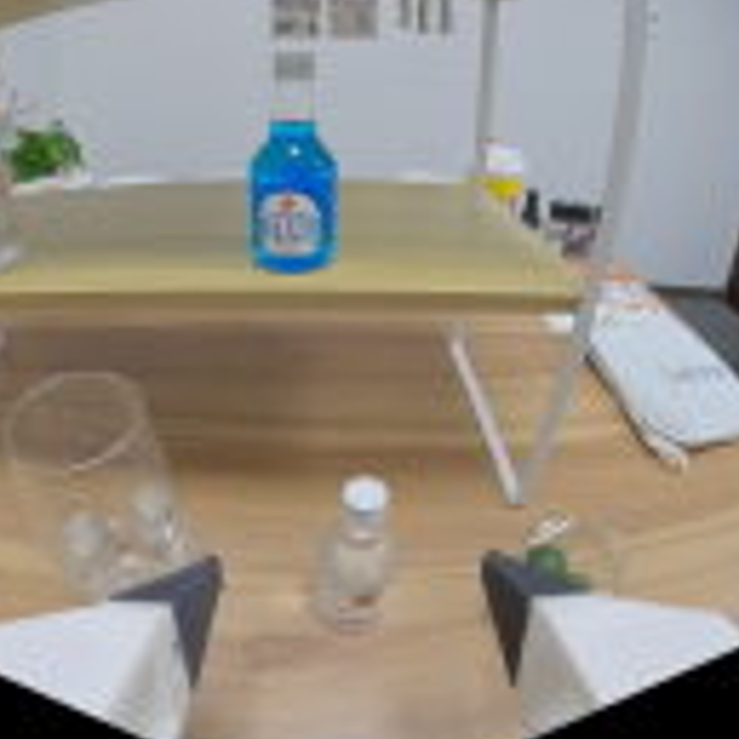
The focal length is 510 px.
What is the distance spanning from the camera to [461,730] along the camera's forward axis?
195mm

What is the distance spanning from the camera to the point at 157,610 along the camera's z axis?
0.090 m

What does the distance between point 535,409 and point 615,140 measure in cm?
26.3

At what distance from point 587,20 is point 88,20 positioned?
211.1cm

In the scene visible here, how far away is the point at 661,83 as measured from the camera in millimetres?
1765

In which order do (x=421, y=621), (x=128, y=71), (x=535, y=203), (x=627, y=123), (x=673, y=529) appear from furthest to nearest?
(x=128, y=71), (x=535, y=203), (x=673, y=529), (x=421, y=621), (x=627, y=123)

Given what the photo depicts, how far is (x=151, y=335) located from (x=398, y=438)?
0.266 metres

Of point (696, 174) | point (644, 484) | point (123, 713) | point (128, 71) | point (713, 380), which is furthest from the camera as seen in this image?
point (696, 174)

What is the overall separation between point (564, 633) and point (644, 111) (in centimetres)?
250.0

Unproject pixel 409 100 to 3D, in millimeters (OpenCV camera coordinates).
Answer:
(174, -1065, 1787)

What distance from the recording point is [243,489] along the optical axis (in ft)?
1.050

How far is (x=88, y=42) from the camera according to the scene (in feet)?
4.807

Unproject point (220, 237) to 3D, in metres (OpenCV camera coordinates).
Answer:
(-0.081, -0.072, 0.259)

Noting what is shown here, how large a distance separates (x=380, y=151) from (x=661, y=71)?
144.8cm

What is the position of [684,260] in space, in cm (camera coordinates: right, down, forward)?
(175.4, -55.4, 232.0)

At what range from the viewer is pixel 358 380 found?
428mm

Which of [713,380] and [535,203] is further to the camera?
[535,203]

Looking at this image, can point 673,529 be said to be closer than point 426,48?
Yes

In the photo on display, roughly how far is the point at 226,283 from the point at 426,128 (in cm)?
191.5

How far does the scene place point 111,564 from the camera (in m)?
0.174

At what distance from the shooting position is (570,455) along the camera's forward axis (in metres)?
0.363

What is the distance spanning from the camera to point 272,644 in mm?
232
